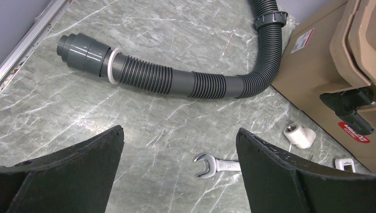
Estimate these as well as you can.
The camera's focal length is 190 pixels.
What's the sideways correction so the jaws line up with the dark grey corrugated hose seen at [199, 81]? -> 2.5 cm right
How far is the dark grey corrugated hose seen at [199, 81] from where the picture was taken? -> 32.0 cm
